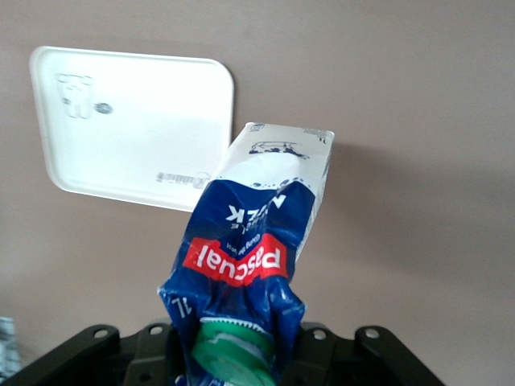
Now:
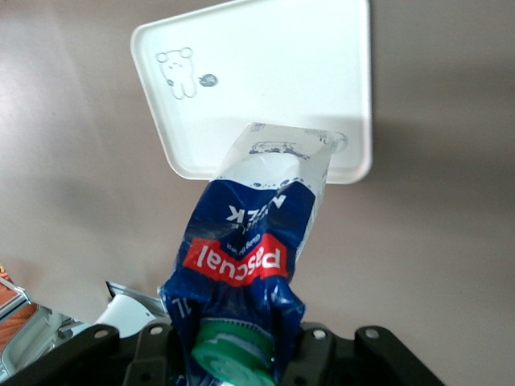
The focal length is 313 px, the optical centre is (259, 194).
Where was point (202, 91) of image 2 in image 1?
[96, 115]
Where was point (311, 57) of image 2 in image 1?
[192, 111]
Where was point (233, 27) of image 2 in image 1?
[133, 72]
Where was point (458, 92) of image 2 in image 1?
hidden
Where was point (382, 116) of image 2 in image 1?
hidden
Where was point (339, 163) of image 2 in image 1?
hidden
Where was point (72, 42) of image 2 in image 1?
out of view
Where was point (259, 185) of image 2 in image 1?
moved
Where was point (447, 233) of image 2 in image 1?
hidden
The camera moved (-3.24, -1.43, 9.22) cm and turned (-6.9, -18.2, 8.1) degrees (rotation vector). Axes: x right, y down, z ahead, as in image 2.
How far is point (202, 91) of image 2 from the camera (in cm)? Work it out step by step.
In image 1: (96, 115)
Lens distortion: small
Without the rotation = (96, 115) rotated by (6.9, 18.2, -8.1) degrees = (193, 100)
Disparity in x = 193 - 202 = -9 px, too small to triangulate
Depth: about 42.0 cm
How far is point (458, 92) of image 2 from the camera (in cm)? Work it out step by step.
In image 1: hidden, so can't triangulate
Depth: about 30.2 cm
